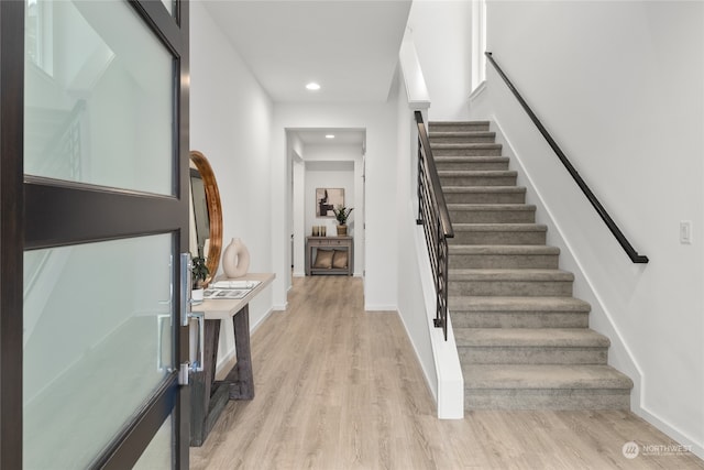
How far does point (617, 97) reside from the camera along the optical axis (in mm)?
2615

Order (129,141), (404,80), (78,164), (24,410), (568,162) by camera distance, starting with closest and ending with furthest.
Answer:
(24,410) → (78,164) → (129,141) → (568,162) → (404,80)

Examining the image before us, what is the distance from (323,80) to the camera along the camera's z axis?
436cm

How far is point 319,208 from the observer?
28.6ft

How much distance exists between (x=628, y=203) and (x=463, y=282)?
1.16 metres

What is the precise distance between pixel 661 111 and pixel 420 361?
216cm

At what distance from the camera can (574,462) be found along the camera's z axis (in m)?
1.92

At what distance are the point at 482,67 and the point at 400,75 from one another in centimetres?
190

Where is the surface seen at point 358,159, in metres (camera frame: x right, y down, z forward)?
(0.12, -1.48, 8.25)

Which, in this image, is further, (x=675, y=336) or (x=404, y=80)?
(x=404, y=80)

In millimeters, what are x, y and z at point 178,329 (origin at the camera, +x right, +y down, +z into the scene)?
(-439, 239, 1073)

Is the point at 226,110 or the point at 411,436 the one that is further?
the point at 226,110

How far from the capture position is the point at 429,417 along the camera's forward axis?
2365 millimetres

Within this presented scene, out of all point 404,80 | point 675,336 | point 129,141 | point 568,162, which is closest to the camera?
point 129,141

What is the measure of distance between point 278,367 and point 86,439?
8.43 feet

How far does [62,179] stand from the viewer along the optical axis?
0.60 m

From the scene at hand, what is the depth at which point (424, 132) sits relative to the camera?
3.25m

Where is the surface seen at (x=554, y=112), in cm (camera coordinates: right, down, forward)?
(166, -100, 348)

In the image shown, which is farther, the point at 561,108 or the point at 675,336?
the point at 561,108

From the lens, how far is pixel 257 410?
2477 mm

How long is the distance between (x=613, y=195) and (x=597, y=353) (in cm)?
101

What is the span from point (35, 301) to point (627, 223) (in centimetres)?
286

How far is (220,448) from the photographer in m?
2.07
